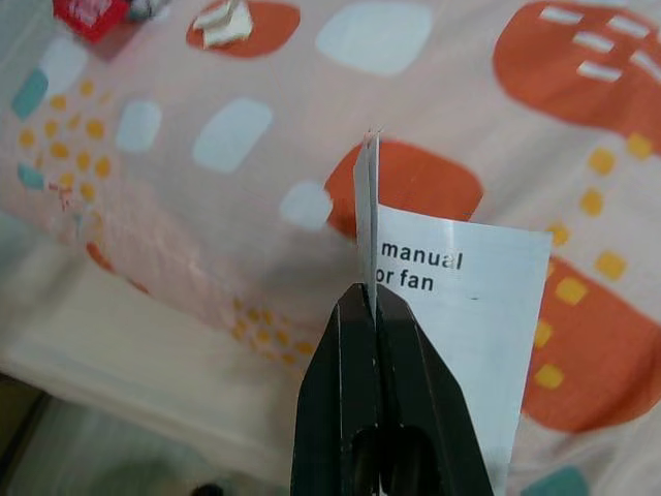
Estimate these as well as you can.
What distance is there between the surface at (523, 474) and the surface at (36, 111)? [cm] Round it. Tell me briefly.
roughly 38 cm
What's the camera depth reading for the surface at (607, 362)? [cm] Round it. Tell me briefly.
Somewhere near 14 cm.
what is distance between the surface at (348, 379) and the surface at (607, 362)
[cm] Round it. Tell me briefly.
Best guess: 11 cm.
